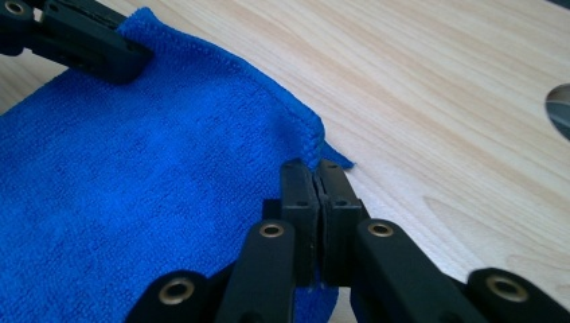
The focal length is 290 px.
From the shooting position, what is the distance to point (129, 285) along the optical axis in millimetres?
95

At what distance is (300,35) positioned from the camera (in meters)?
0.18

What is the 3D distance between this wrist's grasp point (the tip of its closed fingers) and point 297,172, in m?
0.02

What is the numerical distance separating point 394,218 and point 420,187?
0.02 metres

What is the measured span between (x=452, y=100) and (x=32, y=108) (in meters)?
0.20

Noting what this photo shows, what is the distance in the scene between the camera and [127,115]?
0.13m

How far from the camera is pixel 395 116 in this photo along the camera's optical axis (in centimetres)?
15.4

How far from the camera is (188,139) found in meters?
0.13

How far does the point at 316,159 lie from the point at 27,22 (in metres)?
0.11

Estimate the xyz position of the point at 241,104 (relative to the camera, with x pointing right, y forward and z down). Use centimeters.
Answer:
(-1.9, 13.1, -2.5)

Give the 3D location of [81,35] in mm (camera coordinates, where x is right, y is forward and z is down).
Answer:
(-81, 116, -50)

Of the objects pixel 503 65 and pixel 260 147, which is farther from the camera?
pixel 503 65

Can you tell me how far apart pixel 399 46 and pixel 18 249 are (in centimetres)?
20.5

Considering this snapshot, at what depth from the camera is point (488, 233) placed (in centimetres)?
12.6

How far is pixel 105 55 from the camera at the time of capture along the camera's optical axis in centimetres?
10.9

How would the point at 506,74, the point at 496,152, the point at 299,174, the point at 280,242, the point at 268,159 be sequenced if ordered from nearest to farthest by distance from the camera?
the point at 280,242 < the point at 299,174 < the point at 268,159 < the point at 496,152 < the point at 506,74

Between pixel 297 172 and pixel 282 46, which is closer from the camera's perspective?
pixel 297 172

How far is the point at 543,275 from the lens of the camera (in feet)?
0.39

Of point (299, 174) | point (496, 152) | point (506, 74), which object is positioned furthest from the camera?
point (506, 74)

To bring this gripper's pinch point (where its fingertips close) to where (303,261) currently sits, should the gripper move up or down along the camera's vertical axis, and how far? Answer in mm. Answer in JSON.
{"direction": "down", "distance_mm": 20}

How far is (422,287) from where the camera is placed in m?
0.05

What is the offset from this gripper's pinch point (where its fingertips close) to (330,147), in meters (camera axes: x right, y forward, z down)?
(0.013, 0.031, -0.013)

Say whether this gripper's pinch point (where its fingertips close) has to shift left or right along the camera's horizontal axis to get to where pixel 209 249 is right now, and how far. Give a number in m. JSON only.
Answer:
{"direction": "left", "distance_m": 0.035}

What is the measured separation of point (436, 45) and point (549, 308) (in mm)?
171

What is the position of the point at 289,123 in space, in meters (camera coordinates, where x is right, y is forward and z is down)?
(0.002, 0.118, -0.015)

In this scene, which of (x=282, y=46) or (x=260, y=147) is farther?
(x=282, y=46)

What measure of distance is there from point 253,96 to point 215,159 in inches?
1.29
